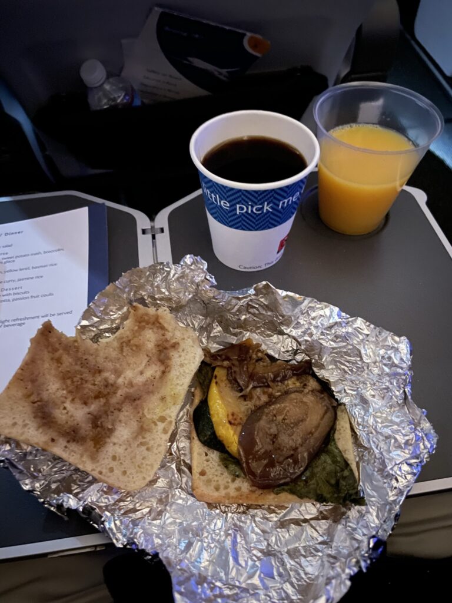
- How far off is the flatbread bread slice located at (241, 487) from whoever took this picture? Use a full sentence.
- The estimated depth of the flatbread bread slice located at (241, 487) from the camera is 0.344 m.
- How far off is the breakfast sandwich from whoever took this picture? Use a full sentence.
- The estimated depth of the breakfast sandwich from the camera is 0.346 m.
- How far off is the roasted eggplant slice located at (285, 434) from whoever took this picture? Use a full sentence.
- The estimated depth of the roasted eggplant slice located at (285, 434) from the camera is 0.348 m.
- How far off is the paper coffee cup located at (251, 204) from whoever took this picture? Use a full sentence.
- The estimated depth of the paper coffee cup located at (251, 204) from the camera is 0.352 m.
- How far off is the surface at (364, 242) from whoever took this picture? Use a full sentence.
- The estimated depth of the surface at (364, 242) from the camera is 0.443 m.
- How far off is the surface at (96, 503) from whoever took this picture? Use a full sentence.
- The estimated depth of the surface at (96, 503) from the camera is 0.333 m.
